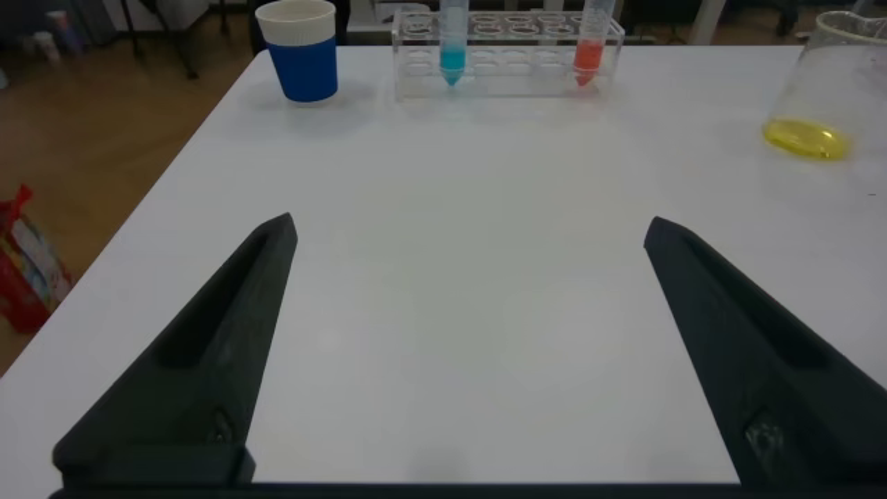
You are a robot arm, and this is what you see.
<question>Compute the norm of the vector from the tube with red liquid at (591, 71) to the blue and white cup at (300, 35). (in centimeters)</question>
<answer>30</answer>
